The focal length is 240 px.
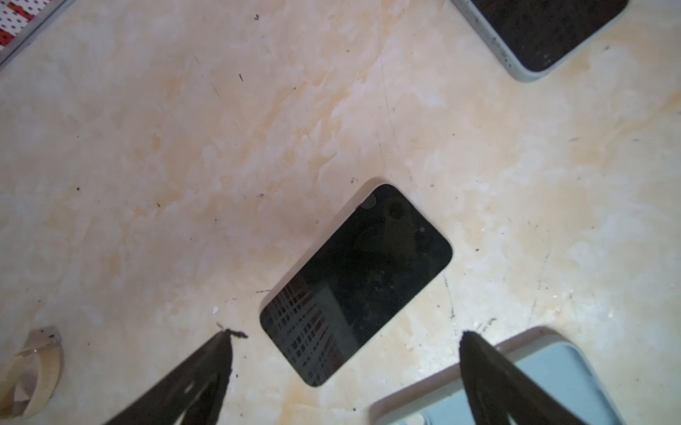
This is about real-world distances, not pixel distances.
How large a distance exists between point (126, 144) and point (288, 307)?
208mm

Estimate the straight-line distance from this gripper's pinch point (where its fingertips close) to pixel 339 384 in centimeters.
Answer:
11.8

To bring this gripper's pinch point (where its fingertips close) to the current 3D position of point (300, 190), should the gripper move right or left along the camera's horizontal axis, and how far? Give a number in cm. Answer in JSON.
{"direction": "left", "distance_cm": 3.6}

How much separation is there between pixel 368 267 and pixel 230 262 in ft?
0.39

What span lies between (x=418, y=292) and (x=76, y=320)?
32.2 centimetres

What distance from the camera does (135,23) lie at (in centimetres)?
22.1

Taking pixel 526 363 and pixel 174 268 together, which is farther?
pixel 174 268

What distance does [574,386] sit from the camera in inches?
6.14

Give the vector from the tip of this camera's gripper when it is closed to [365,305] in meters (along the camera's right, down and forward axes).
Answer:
(0.015, 0.014, 0.079)

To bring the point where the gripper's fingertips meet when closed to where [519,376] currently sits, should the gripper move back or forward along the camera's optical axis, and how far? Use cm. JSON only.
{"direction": "back", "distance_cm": 2.4}

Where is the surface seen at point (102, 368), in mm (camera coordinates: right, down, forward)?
(-230, 140, 226)

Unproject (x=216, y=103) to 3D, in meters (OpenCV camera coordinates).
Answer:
(-0.111, -0.085, 0.205)

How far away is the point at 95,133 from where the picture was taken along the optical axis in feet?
0.75

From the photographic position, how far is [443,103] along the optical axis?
17.2 cm

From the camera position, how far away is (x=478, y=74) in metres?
0.17

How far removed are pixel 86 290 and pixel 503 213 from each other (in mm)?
370

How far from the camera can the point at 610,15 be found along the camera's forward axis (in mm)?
146

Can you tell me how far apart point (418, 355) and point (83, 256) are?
0.32 meters

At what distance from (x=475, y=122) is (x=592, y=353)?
0.16 m

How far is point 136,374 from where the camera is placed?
8.62 inches

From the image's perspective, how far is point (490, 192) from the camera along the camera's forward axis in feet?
0.55

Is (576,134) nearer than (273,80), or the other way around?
(576,134)

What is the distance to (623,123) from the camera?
0.501ft

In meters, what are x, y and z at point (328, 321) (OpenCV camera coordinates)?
(-0.013, 0.078, 0.179)

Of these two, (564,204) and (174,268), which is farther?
(174,268)
